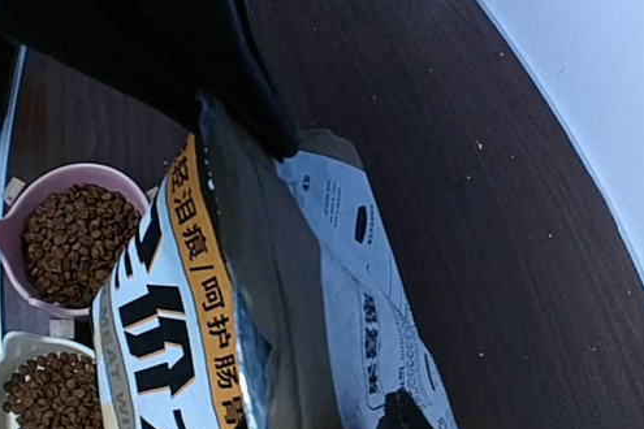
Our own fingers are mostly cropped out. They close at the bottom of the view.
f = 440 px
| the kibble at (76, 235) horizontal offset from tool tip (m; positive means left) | 0.19 |
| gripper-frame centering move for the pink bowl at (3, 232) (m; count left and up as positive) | (0.25, -0.06) |
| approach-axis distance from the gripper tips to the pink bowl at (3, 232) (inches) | 7 |
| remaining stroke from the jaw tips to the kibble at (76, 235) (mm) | 186 |
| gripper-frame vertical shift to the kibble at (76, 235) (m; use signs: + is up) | -0.07 |
